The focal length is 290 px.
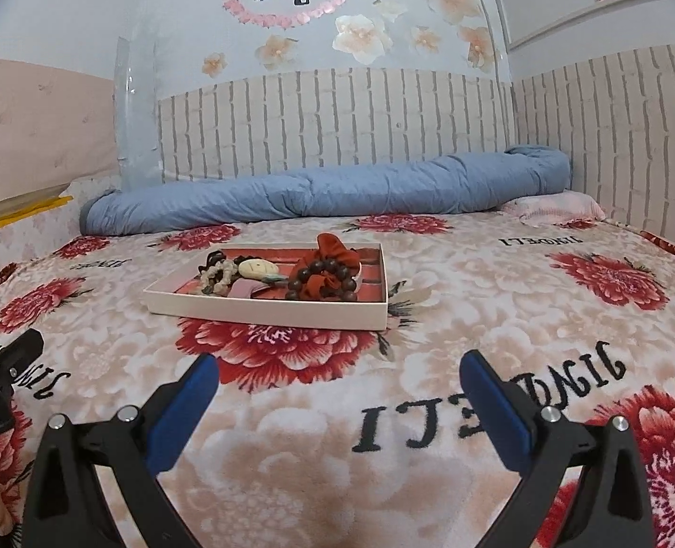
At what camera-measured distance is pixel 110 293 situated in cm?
41.6

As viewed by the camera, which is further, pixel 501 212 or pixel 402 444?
pixel 501 212

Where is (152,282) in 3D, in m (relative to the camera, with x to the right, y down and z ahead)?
(-0.336, 0.017, 0.458)

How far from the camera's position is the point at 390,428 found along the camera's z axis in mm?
190

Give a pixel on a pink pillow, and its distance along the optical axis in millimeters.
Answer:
[556,206], 762 millimeters

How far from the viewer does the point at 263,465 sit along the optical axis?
0.16 metres

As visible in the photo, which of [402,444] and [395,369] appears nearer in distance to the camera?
[402,444]

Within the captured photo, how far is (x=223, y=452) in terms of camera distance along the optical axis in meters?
0.17

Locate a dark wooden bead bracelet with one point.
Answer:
[323,277]

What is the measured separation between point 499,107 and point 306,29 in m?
1.03

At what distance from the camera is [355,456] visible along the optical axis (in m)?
0.17

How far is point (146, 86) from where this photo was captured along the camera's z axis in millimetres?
1048

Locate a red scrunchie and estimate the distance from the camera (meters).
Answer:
[332, 246], 0.393 meters

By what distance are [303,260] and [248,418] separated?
0.23m

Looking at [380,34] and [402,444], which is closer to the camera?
[402,444]

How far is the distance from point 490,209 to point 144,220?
124.2 centimetres

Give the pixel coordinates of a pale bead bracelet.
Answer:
(218, 272)

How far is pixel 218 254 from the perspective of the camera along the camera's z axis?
45.0 cm

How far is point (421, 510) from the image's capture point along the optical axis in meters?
0.12

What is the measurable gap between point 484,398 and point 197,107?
1.53m

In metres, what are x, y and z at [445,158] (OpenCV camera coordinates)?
(0.408, -0.436, 0.994)
